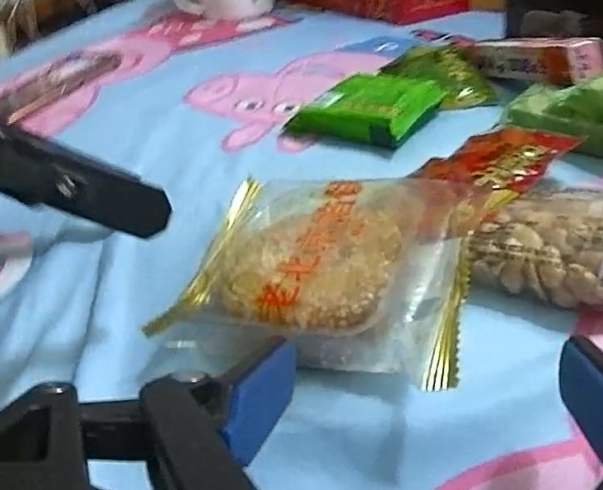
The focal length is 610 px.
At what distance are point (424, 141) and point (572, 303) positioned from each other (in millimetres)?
151

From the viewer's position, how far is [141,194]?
19.2 cm

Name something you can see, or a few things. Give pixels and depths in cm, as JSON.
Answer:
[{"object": "peanut bag", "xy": [563, 256], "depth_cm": 19.5}, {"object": "pink box", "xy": [539, 58], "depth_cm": 32.4}, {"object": "bright green packet", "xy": [370, 107], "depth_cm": 32.1}, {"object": "sesame cake packet", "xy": [316, 264], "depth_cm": 18.9}, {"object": "red sachet", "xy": [502, 161], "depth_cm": 25.8}]

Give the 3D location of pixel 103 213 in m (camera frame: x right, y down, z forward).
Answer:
(-0.063, -0.009, 0.187)

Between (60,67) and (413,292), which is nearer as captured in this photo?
(413,292)

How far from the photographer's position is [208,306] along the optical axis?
205 millimetres

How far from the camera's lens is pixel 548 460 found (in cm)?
15.4

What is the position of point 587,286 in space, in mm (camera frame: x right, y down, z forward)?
(93, 15, 185)

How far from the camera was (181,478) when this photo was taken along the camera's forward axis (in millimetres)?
70

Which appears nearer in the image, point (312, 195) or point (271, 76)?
point (312, 195)

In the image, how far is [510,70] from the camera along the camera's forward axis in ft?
1.171

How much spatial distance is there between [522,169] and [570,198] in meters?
0.035

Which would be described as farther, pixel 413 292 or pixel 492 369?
pixel 492 369

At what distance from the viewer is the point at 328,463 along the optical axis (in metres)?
0.171

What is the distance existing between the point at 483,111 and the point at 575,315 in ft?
0.601

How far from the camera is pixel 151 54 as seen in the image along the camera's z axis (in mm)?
544

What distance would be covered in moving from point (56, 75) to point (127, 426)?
1.709ft

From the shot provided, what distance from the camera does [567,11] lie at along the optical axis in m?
0.345
